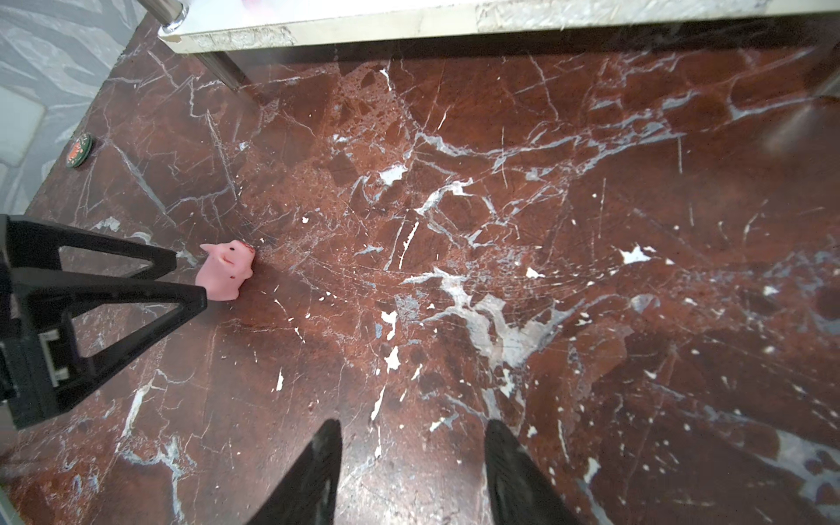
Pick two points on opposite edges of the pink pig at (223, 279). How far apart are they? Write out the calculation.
Physical size ≈ 4.1 cm
Edge pixels: (221, 300), (227, 243)
Apparent size = sqrt((227 - 221)^2 + (300 - 243)^2) = 57 px
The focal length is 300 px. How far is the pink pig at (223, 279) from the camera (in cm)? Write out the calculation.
Distance = focal length * physical size / apparent size = 300 * 4.1 / 57 = 21.6 cm
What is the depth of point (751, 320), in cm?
13.2
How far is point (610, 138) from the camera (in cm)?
17.6
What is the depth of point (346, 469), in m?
0.171
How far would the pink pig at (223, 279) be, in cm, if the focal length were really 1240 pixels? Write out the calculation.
Distance = focal length * physical size / apparent size = 1240 * 4.1 / 57 = 89.2 cm
